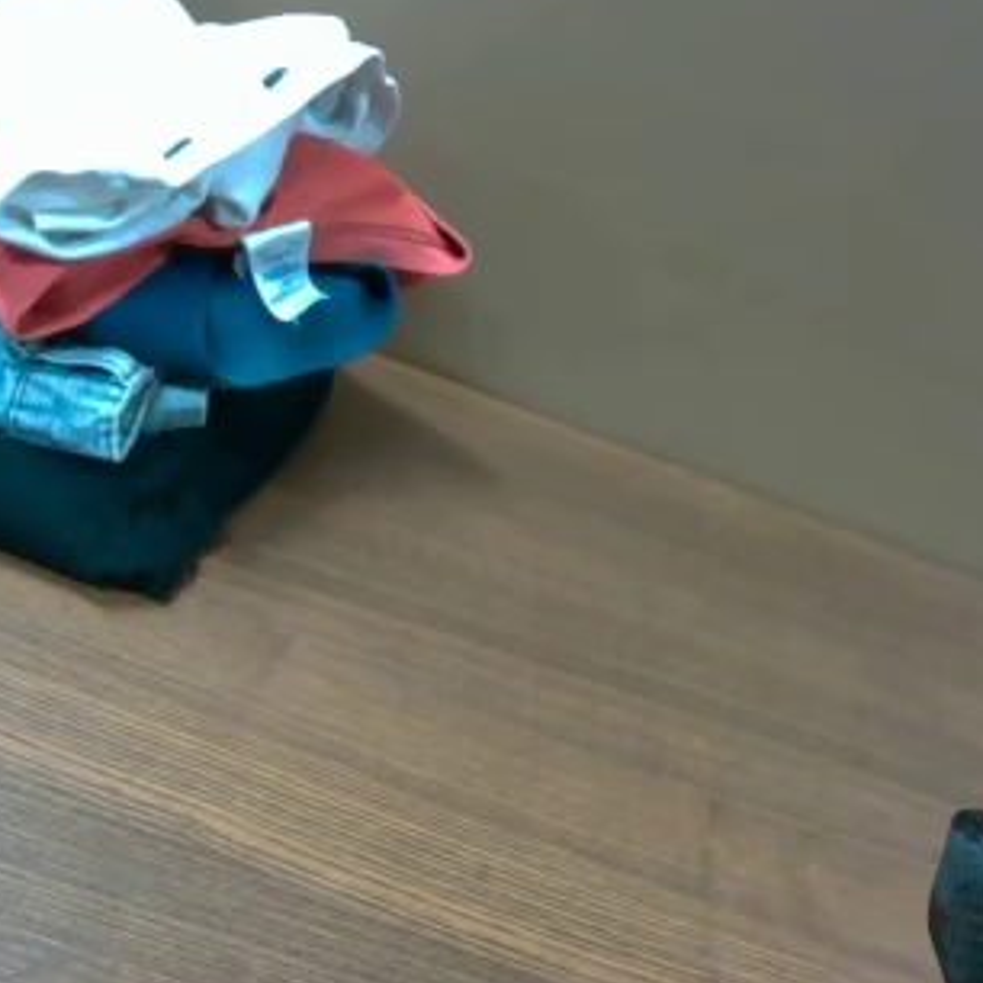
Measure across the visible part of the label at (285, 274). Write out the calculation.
Actual span ≈ 3.5 cm
Edges: (275, 230), (295, 318)
Apparent span = sqrt((295 - 275)^2 + (318 - 230)^2) = 90 px
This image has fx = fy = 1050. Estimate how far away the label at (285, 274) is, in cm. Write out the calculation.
Distance from the camera = focal length * actual span / apparent span = 1050 * 3.5 / 90 = 40.8 cm
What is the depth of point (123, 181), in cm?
35.0
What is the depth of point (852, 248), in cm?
55.3
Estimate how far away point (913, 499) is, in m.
0.613
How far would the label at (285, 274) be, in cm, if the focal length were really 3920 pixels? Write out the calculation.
Distance from the camera = focal length * actual span / apparent span = 3920 * 3.5 / 90 = 152.4 cm
